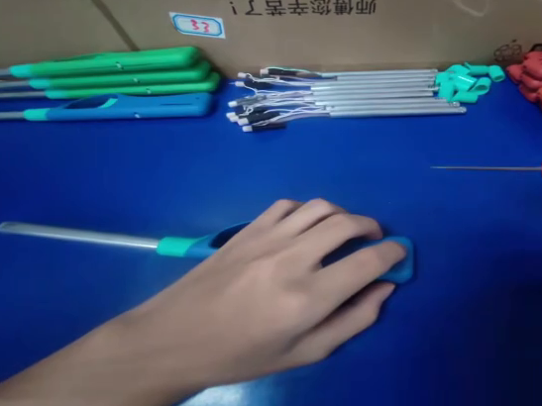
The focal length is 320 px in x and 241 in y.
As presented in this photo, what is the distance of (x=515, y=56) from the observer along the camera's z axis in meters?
0.257

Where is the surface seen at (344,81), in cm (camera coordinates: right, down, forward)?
(7.4, -16.8, 30.5)

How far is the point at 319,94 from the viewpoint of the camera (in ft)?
0.982

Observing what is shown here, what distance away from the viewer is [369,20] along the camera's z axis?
0.802ft

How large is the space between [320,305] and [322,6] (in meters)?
0.294

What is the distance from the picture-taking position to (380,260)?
161 mm

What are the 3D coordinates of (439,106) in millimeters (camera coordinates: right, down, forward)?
(160, -119, 263)

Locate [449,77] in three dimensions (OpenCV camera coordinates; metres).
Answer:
(0.184, -0.171, 0.276)

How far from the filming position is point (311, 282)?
15.1cm

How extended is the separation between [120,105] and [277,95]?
0.142m

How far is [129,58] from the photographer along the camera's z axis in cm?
30.7

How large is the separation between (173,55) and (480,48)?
311 mm

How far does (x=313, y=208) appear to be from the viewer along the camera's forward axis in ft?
0.603

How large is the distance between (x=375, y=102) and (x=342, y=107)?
0.114ft

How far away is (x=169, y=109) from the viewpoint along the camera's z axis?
0.314 meters

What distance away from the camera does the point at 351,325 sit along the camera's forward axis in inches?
7.12
